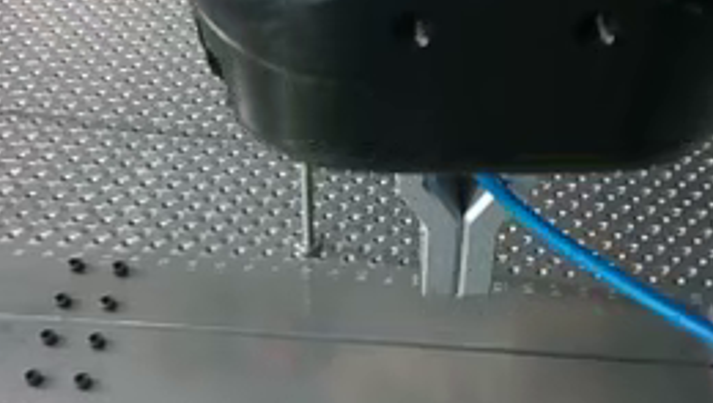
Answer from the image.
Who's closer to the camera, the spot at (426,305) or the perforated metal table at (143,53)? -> the spot at (426,305)
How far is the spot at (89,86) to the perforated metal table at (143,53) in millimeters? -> 61 millimeters
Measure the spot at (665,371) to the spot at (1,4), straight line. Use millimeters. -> 662 millimeters
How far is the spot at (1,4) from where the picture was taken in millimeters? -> 799 millimeters
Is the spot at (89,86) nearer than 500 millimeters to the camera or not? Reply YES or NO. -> NO
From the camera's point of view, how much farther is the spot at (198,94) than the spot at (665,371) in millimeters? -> 178 millimeters
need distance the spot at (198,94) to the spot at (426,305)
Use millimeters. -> 286 millimeters
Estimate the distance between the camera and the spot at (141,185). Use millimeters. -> 647 millimeters
